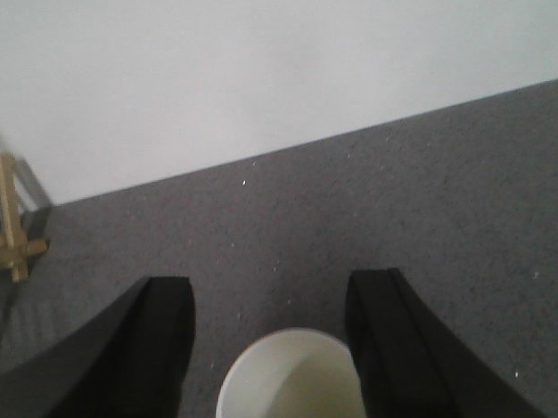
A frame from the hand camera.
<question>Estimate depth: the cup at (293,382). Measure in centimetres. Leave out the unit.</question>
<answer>30.4</answer>
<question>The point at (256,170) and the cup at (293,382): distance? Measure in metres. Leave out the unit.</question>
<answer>0.346</answer>
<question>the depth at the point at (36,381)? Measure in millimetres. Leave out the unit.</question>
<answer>70</answer>
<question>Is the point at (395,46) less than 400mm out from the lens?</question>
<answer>no</answer>
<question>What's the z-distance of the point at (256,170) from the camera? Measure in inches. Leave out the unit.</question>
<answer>23.7</answer>
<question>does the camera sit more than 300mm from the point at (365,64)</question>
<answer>yes</answer>
